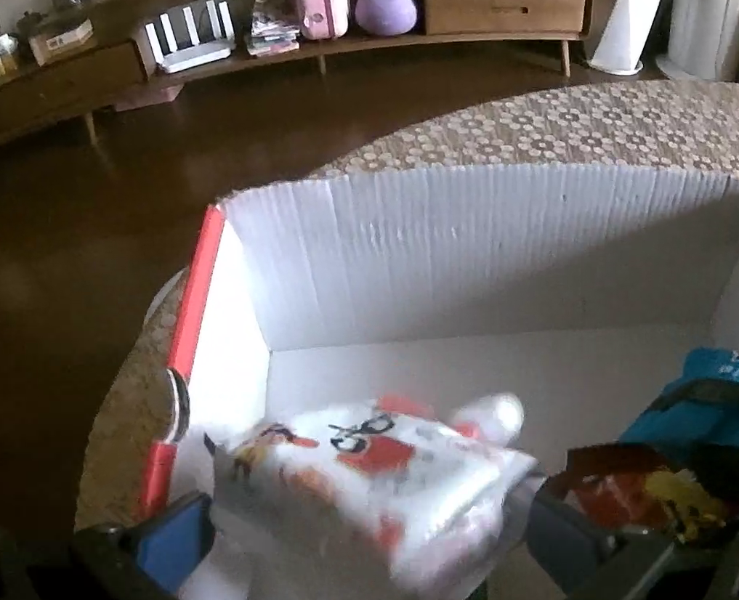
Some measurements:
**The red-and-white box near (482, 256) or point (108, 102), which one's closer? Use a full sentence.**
For point (108, 102) versus the red-and-white box near (482, 256), closer to the camera is the red-and-white box near (482, 256).

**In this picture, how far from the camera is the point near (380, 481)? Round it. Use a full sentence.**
The distance from the camera to the point near (380, 481) is 12 cm.

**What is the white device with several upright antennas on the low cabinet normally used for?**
Providing Wi-Fi internet

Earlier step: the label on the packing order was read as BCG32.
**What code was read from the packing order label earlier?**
The code read from the packing order label was BCG32.

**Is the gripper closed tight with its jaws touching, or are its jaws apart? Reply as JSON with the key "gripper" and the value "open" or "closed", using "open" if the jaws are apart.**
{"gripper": "open"}

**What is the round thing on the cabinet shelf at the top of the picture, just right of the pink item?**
It is a rounded purple object, though exactly what it is isn't clear.

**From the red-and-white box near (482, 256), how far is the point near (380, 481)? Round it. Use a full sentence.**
Measured in 3D, the distance from the red-and-white box near (482, 256) to the point near (380, 481) is 16 cm.

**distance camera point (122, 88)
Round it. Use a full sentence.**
The estimated depth of point (122, 88) from the camera is 146 cm.

